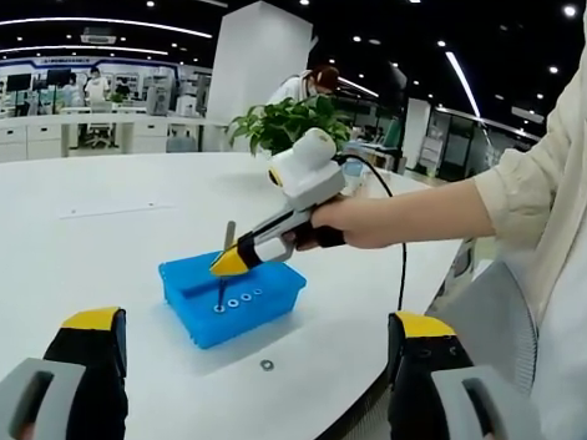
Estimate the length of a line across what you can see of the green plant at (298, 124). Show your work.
Real size ~ 33.3 cm
Edges: (235, 130), (338, 121)
Size in pixels = sqrt((338 - 235)**2 + (130 - 121)**2) = 103 px
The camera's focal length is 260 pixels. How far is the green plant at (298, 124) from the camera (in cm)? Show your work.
Distance from the camera = focal length * real size / size in pixels = 260 * 33.3 / 103 = 84.1 cm
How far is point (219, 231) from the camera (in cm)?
55.2
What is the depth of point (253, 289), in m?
0.38
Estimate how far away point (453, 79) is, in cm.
367.5
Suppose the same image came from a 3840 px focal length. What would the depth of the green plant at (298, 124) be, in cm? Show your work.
Distance from the camera = focal length * real size / size in pixels = 3840 * 33.3 / 103 = 1241.5 cm
